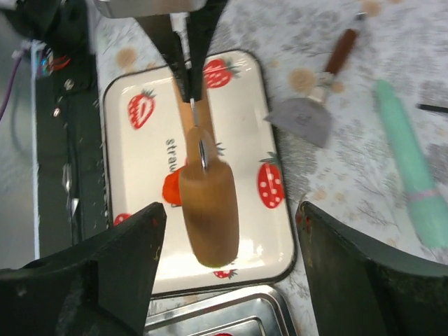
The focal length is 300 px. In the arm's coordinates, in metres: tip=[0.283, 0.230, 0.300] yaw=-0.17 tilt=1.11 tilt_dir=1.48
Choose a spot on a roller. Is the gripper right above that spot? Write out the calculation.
Roller: pixel (210, 203)
Going straight down, the gripper lands at: (233, 210)
Offset right in the picture ≈ -0.010 m
Offset up in the picture ≈ 0.002 m
Picture right, in the arm's axes = (cos(yaw), sin(yaw)) = (cos(-0.17), sin(-0.17)) = (0.986, -0.169)
Picture up, in the arm's axes = (-sin(yaw), cos(yaw)) = (0.169, 0.986)
Move = offset right × picture right + offset up × picture up = -0.010 × (0.986, -0.169) + 0.002 × (0.169, 0.986) = (-0.010, 0.004) m
Target = tip + move = (0.283, 0.230) + (-0.010, 0.004) = (0.273, 0.234) m
Distance to move = √((-0.010)² + 0.004²) = 0.011 m
Lined up (within 0.02 m)? 0.011 < 0.02, so yes
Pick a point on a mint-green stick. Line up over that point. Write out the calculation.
Mint-green stick: pixel (415, 175)
Going straight down, the gripper lands at: (233, 210)
Offset right in the picture ≈ 0.196 m
Offset up in the picture ≈ 0.064 m
Picture right, in the arm's axes = (cos(yaw), sin(yaw)) = (cos(-0.17), sin(-0.17)) = (0.986, -0.169)
Picture up, in the arm's axes = (-sin(yaw), cos(yaw)) = (0.169, 0.986)
Move = offset right × picture right + offset up × picture up = 0.196 × (0.986, -0.169) + 0.064 × (0.169, 0.986) = (0.204, 0.030) m
Target = tip + move = (0.283, 0.230) + (0.204, 0.030) = (0.487, 0.260) m
Distance to move = √(0.204² + 0.030²) = 0.206 m
Lined up to begin with (within 0.02 m)? 0.206 ≥ 0.02, so no
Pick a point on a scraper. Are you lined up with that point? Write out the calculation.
Scraper: pixel (303, 119)
Going straight down, the gripper lands at: (233, 210)
Offset right in the picture ≈ 0.062 m
Offset up in the picture ≈ 0.154 m
Picture right, in the arm's axes = (cos(yaw), sin(yaw)) = (cos(-0.17), sin(-0.17)) = (0.986, -0.169)
Picture up, in the arm's axes = (-sin(yaw), cos(yaw)) = (0.169, 0.986)
Move = offset right × picture right + offset up × picture up = 0.062 × (0.986, -0.169) + 0.154 × (0.169, 0.986) = (0.087, 0.141) m
Target = tip + move = (0.283, 0.230) + (0.087, 0.141) = (0.370, 0.371) m
Distance to move = √(0.087² + 0.141²) = 0.166 m
Lined up (within 0.02 m)? 0.166 ≥ 0.02, so no
